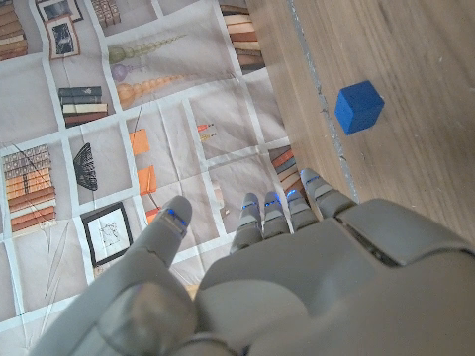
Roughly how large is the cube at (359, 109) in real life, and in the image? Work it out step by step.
True size ≈ 3.4 cm
Edges: (350, 85), (366, 127)
Size in the image = √((366 − 350)² + (127 − 85)²) = 45 px
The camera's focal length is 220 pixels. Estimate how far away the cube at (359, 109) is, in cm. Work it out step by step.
Depth = focal length × true size / size in the image = 220 × 3.4 / 45 = 16.6 cm
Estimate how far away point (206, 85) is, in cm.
54.1
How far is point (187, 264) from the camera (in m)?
0.469
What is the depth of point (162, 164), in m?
0.510
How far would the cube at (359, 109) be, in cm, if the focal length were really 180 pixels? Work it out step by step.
Depth = focal length × true size / size in the image = 180 × 3.4 / 45 = 13.6 cm
